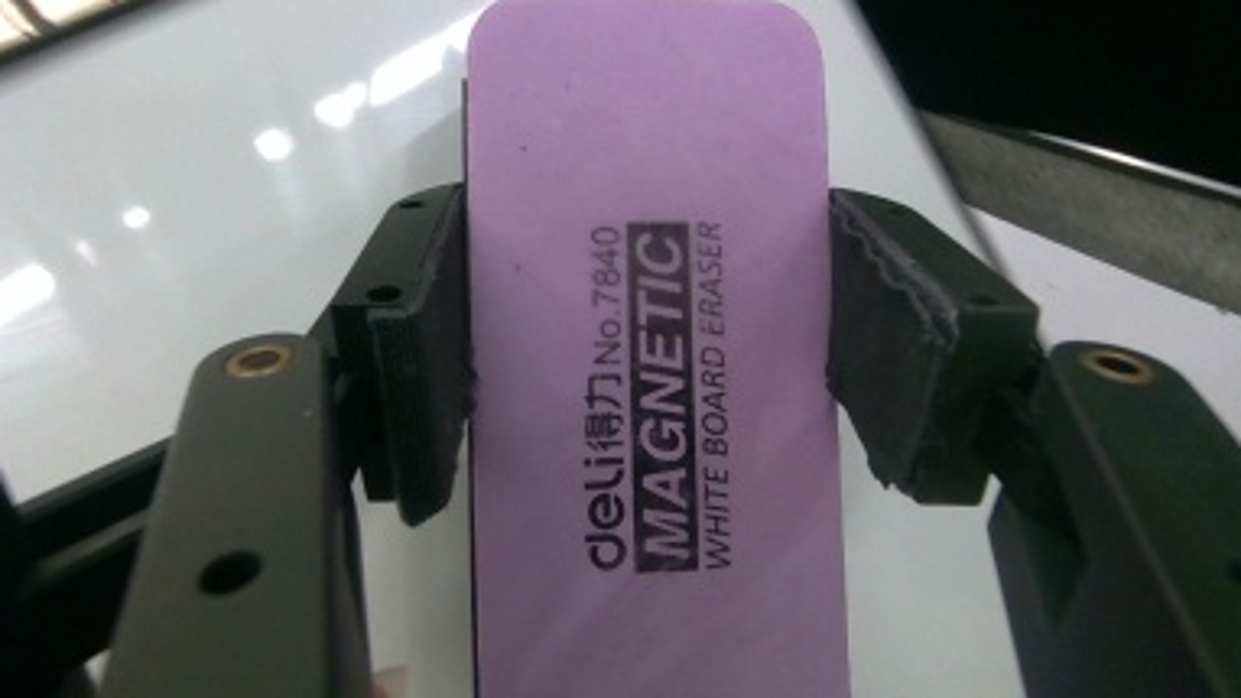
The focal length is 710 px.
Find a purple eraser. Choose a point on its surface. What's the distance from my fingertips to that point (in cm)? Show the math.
Where the fingertips would meet: at (632, 278), depth ≈ 10.8 cm
Purple eraser: at (661, 550), depth ≈ 10.3 cm
Forward = object depth − fingertip depth = 10.3 − 10.8 = -0.5 cm
Right of the fingertips ≈ 0.4 cm
Down from the fingertips ≈ 4.0 cm
Total distance = √(forward² + right² + down²) = √((-0.5)² + 0.4² + 4.0²) = 4.1 cm
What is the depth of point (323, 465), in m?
0.060
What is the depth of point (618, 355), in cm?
10.3
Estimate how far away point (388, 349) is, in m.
0.075
